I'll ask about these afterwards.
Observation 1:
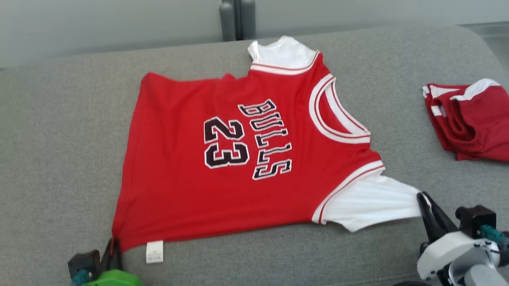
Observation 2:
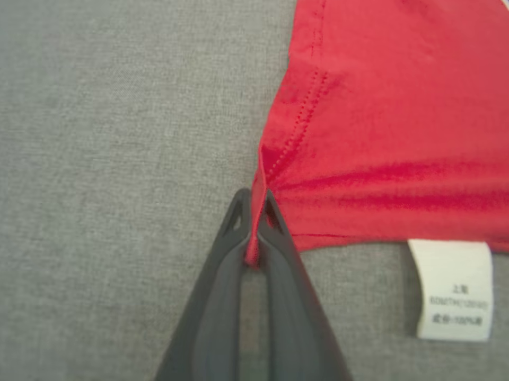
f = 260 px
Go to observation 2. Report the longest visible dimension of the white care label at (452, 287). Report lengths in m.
The object referred to as the white care label at (452, 287) is roughly 0.034 m long.
